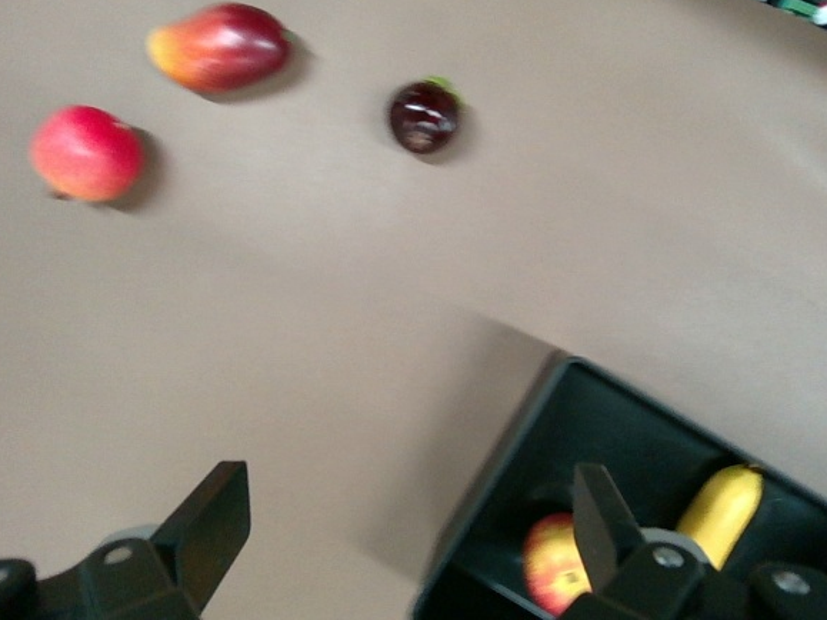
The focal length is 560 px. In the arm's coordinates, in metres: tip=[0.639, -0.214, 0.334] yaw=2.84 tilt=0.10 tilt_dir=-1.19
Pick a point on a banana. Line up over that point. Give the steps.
Banana: pixel (722, 509)
Spot straight below the gripper: (459, 348)
Gap right in the image ≈ 0.214 m
Gap up in the image ≈ -0.128 m
Image right, in the arm's axes = (cos(yaw), sin(yaw)) = (cos(2.84), sin(2.84)) = (-0.955, 0.297)
Image up, in the arm's axes = (-sin(yaw), cos(yaw)) = (-0.297, -0.955)
Move = gap right · image right + gap up · image up = 0.214 · (-0.955, 0.297) + (-0.128) · (-0.297, -0.955) = (-0.166, 0.186) m
Goal = tip + move = (0.639, -0.214) + (-0.166, 0.186) = (0.473, -0.028) m
Length of the move = √((-0.166)² + 0.186²) = 0.249 m
Lined up before moving (within 0.02 m)? 0.249 ≥ 0.02, so no
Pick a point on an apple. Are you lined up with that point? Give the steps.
Apple: pixel (87, 155)
Spot straight below the gripper: (459, 348)
Gap right in the image ≈ -0.300 m
Gap up in the image ≈ 0.171 m
Image right, in the arm's axes = (cos(yaw), sin(yaw)) = (cos(2.84), sin(2.84)) = (-0.955, 0.297)
Image up, in the arm's axes = (-sin(yaw), cos(yaw)) = (-0.297, -0.955)
Move = gap right · image right + gap up · image up = -0.300 · (-0.955, 0.297) + 0.171 · (-0.297, -0.955) = (0.236, -0.252) m
Goal = tip + move = (0.639, -0.214) + (0.236, -0.252) = (0.875, -0.466) m
Length of the move = √(0.236² + (-0.252)²) = 0.345 m
Lined up (within 0.02 m)? 0.345 ≥ 0.02, so no
